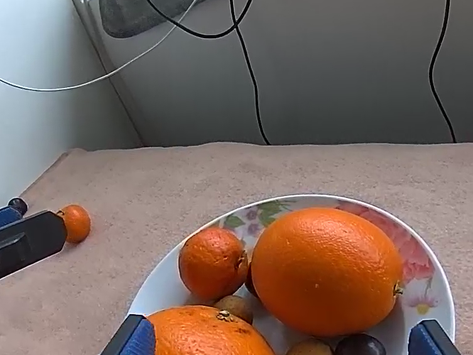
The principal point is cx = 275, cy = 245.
<question>Locate the tangerine in 3D relative to the camera. Output x, y, z in cm, where the axes are x right, y down, z forward.</question>
<answer>(-3.5, 2.2, 20.6)</answer>
